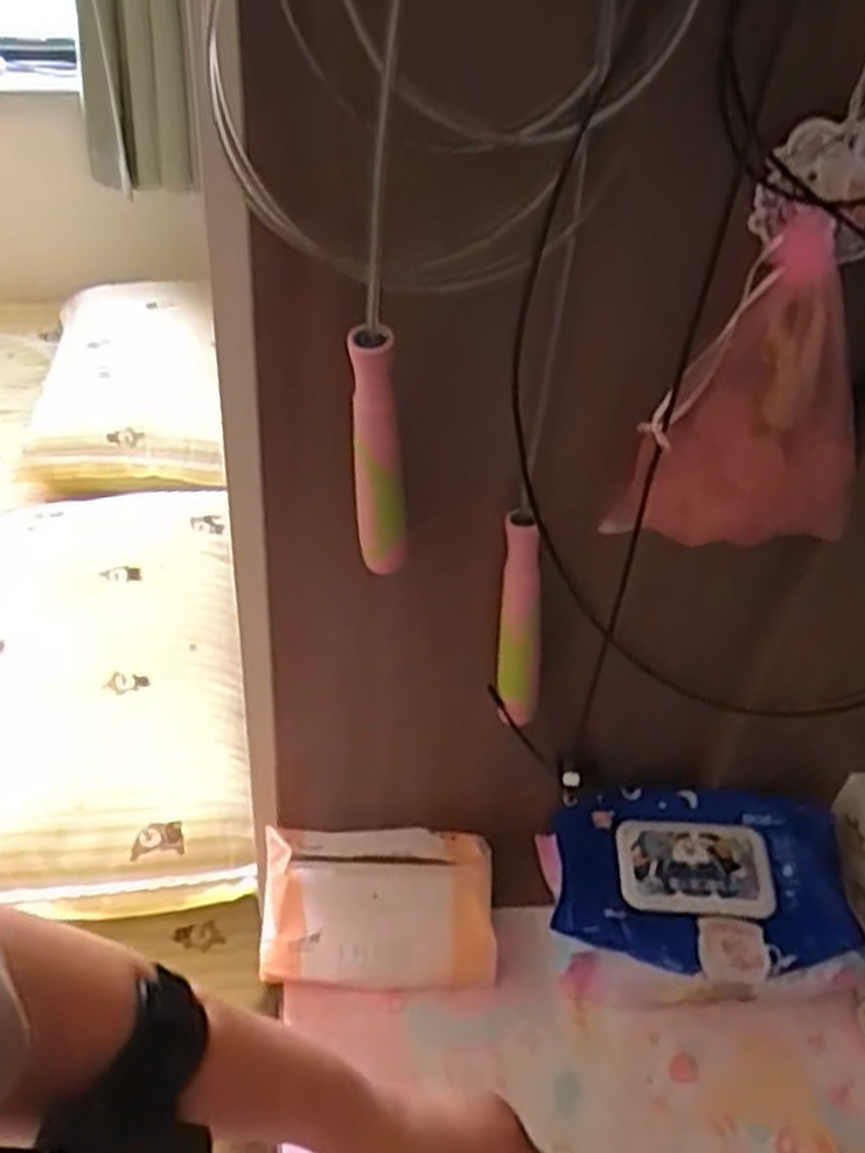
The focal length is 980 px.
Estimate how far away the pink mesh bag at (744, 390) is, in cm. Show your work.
Edges: (796, 208), (796, 534)
Real size ≈ 14.6 cm
Apparent size = 534 − 208 = 326 px
Distance from the camera = focal length × real size / apparent size = 980 × 14.6 / 326 = 43.9 cm
